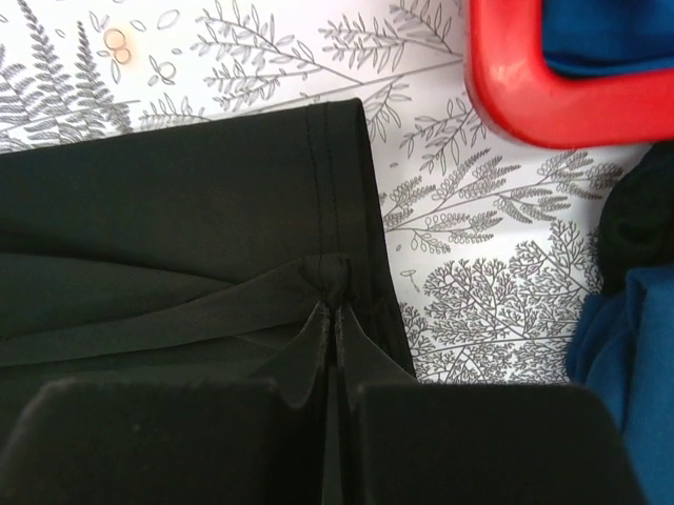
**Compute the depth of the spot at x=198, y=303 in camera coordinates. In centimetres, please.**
18.7 centimetres

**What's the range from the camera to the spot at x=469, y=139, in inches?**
6.4 inches

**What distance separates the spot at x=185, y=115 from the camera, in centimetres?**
17.2 centimetres

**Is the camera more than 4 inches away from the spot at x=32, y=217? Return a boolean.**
true

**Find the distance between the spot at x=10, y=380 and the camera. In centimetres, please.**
21.8 centimetres

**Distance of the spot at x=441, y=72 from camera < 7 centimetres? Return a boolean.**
false

